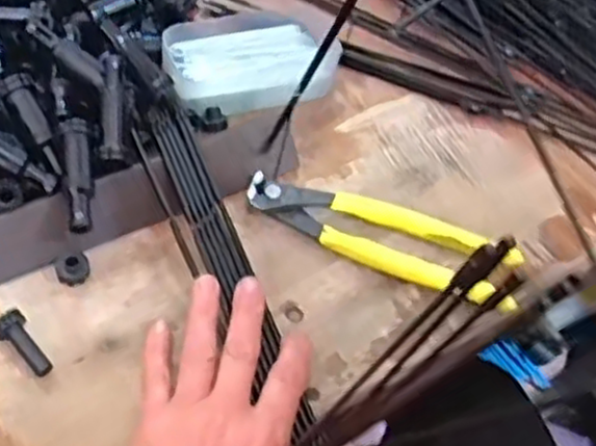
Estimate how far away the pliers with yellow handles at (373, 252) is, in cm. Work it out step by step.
Edges: (252, 173), (472, 250)
True span ≈ 14.2 cm
Span in pixels = √((472 − 252)² + (250 − 173)²) = 233 px
Focal length ≈ 780 px
Depth = focal length × true span / span in pixels = 780 × 14.2 / 233 = 47.5 cm
